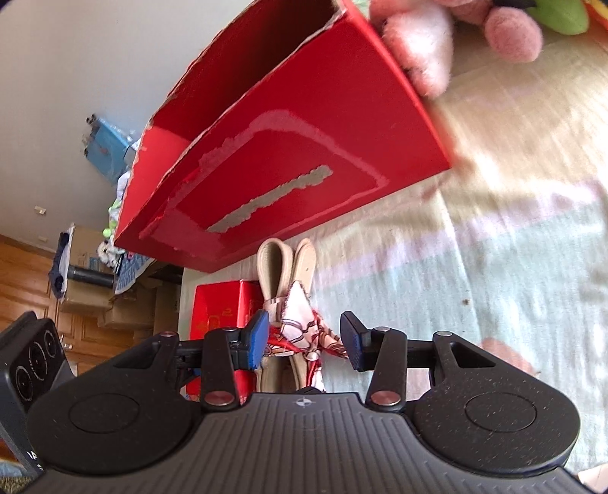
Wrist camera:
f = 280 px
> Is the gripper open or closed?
The gripper is open.
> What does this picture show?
A black gripper with blue-tipped fingers reaches towards a beige item tied with patterned cloth, beside red boxes on a cloth-covered surface, with plush toys at the top and a cluttered room behind.
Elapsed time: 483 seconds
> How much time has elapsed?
483 seconds have elapsed.
> What's the distance from my viewpoint to the spot at (x=433, y=155)? Round it. Answer in a sentence.
Seen from the camera, the spot at (x=433, y=155) lies at a depth of 14 cm.
> Depth-wise, which is further back, the spot at (x=509, y=221) or the spot at (x=332, y=180)? Answer in a sentence.
Of the two, the spot at (x=509, y=221) and the spot at (x=332, y=180), the farther is the spot at (x=332, y=180).
> Quick one: the spot at (x=295, y=307) nearer the lens than the box at (x=304, y=152)? (Y/N)
N
